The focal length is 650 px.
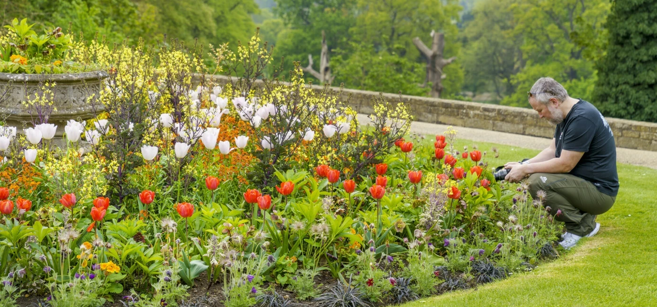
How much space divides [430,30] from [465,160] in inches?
1345

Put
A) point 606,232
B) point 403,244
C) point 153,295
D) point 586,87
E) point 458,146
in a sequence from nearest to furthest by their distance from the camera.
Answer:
point 153,295 < point 403,244 < point 606,232 < point 458,146 < point 586,87

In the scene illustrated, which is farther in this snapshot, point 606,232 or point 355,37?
point 355,37

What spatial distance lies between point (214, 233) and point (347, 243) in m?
0.85

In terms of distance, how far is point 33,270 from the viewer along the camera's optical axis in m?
3.53

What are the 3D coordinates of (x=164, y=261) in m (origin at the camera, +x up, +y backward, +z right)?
(-0.56, -3.35, -0.85)

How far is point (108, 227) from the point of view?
392 centimetres

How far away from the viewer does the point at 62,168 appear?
409 cm

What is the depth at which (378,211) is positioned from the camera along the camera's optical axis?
167 inches

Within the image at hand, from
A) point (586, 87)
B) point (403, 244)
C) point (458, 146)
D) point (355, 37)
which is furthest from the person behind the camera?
point (586, 87)

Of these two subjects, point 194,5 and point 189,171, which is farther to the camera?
point 194,5

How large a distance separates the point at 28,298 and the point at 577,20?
1558 cm

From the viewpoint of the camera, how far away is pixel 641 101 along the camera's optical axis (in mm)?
13451

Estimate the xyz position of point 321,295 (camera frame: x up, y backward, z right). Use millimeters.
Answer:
(-813, -3708, -41)

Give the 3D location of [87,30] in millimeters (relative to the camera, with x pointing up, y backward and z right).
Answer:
(2659, -13998, -5215)

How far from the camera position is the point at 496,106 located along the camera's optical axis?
39.6 ft

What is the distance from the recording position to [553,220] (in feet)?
16.1

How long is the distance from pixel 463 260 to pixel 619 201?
285cm

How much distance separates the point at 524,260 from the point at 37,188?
351 centimetres

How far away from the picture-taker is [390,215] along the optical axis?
449 centimetres

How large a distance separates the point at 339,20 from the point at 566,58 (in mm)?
14029

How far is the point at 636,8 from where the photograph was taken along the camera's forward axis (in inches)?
525

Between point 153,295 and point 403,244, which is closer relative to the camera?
point 153,295
